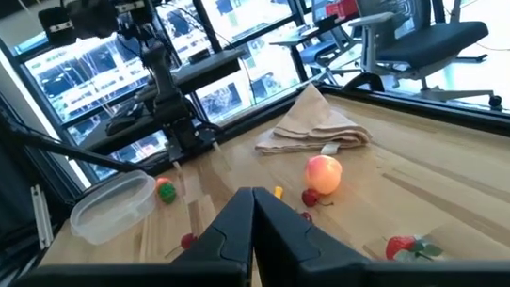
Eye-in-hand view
Input: What's the horizontal offset of the berry at (401,242) from the tool tip in this view?
Output: right 0.140 m
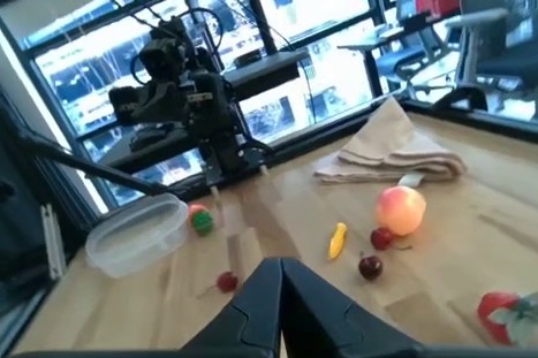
Input: What's the horizontal offset of the strawberry at (513,314) from the tool tip in this view?
Output: right 0.159 m
